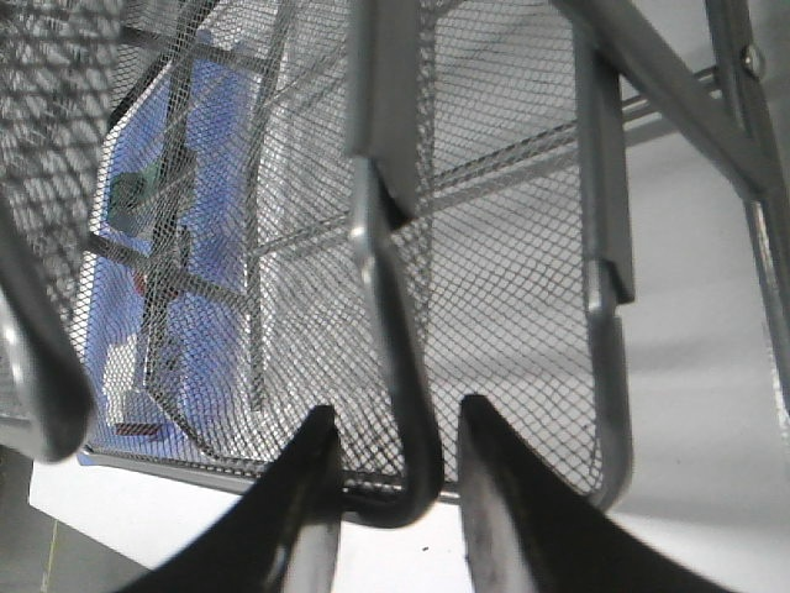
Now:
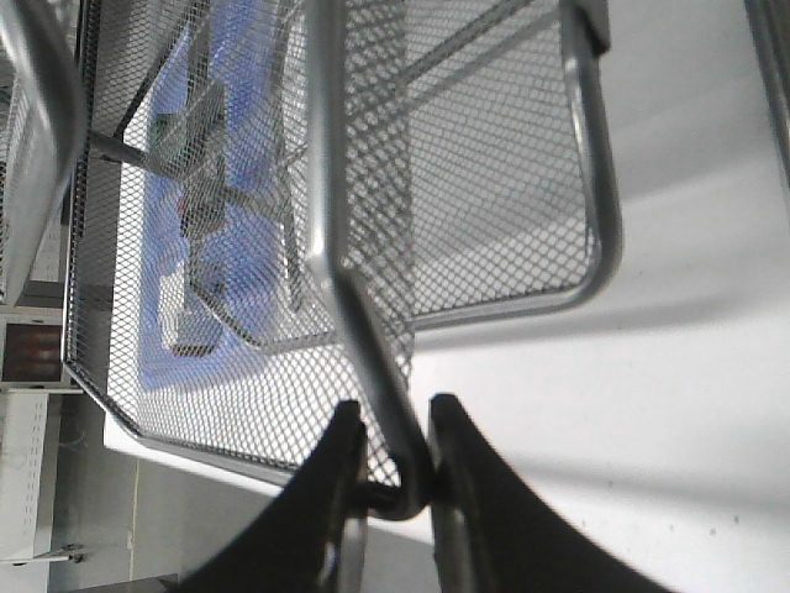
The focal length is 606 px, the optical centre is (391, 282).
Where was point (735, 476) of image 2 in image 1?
out of view
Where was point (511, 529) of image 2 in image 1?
on the gripper
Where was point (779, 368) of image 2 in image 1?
out of view
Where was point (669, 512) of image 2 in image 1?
out of view
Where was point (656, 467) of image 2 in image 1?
out of view
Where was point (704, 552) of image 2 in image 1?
out of view
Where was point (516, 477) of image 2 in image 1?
on the gripper
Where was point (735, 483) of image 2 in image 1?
out of view
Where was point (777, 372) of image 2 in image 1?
out of view
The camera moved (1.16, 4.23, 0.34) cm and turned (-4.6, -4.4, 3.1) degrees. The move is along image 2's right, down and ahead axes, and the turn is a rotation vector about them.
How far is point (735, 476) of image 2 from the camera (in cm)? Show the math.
Same point in image 1: out of view, so can't triangulate
Estimated depth ≈ 15.7 cm
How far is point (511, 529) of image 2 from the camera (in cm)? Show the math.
Same point in image 1: it moves with the camera, so can't triangulate
Estimated depth ≈ 7.1 cm
